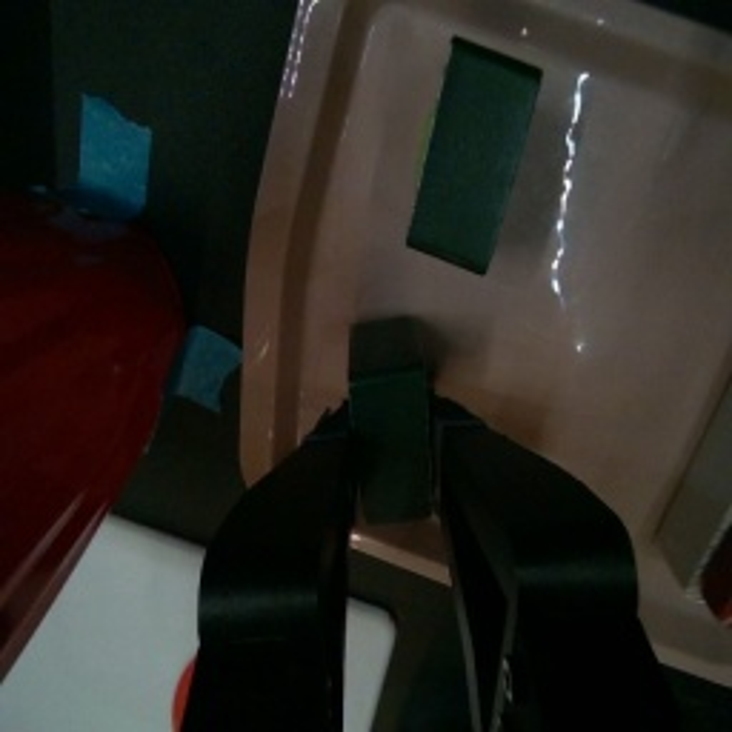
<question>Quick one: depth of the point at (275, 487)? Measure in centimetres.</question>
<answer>~9.2 centimetres.</answer>
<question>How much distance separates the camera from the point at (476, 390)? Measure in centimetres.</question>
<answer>~15.4 centimetres.</answer>
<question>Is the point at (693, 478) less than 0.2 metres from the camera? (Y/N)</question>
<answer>Y.</answer>
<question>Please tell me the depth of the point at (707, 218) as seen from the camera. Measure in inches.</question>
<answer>~5.2 inches.</answer>
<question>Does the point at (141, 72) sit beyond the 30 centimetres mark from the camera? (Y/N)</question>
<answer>N.</answer>
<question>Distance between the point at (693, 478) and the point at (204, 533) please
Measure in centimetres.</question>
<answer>~18.3 centimetres.</answer>
